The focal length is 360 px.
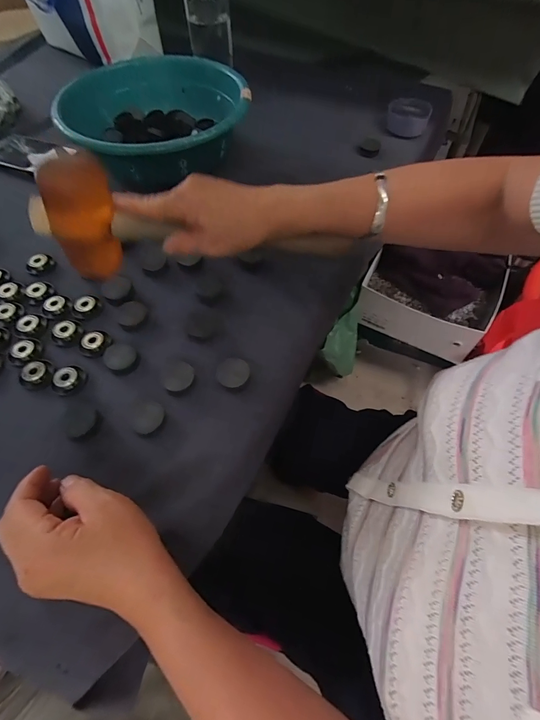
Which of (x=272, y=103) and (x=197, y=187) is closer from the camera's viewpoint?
(x=197, y=187)

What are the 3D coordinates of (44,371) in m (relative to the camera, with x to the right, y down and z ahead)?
(-0.225, 0.012, 0.360)

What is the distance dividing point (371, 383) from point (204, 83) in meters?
0.722

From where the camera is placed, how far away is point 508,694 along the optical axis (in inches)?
5.75

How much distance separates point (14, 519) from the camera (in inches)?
9.26

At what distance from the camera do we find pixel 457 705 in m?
0.164

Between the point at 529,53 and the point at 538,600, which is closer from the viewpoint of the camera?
the point at 538,600

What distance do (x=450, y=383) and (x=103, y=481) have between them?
0.954 feet

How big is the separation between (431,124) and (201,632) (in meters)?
0.733

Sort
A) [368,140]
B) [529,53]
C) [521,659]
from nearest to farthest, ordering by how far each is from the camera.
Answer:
[521,659] → [368,140] → [529,53]

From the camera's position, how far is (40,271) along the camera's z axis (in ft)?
1.445

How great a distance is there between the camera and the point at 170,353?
1.217ft

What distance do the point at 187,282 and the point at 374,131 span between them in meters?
0.426

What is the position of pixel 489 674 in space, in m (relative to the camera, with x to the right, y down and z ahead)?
(0.095, 0.136, 0.156)

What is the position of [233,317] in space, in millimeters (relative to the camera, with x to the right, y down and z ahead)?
(-40, -47, 404)

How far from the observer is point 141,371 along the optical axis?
1.194ft

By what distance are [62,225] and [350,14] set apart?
69.3cm

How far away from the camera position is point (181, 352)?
371 mm

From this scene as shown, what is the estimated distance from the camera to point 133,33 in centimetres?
71.8

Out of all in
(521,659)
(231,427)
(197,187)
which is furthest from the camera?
(231,427)

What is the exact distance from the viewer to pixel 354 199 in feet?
1.030

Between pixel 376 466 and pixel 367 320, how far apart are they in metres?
0.558

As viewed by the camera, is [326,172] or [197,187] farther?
[326,172]
